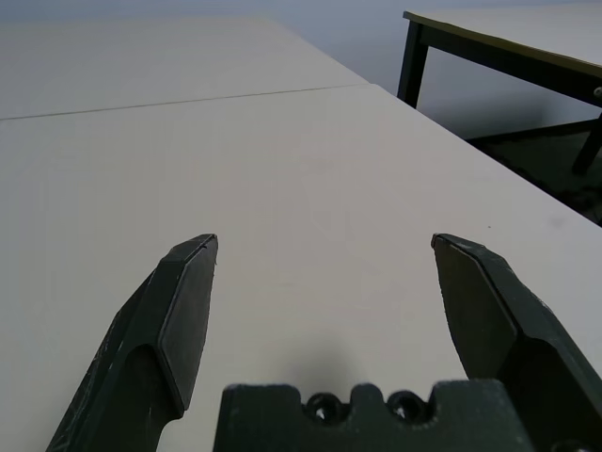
Seen from the camera, the spot at pixel x=136, y=407 lies at a depth of 7 cm.
Seen from the camera, the spot at pixel x=527, y=374 lies at a depth of 8 cm.
The distance from the camera to the spot at pixel x=148, y=330 is 8 cm.
The real-world distance between the spot at pixel x=136, y=407 and the spot at pixel x=502, y=270 is approximately 9 cm.
Looking through the camera, the spot at pixel x=560, y=57 is about 79 cm away.
The actual distance between the spot at pixel x=560, y=57 and the spot at pixel x=148, y=330 is close to 101 cm.
Taking depth into account, the spot at pixel x=500, y=342 and the spot at pixel x=148, y=327 are 8 cm apart.
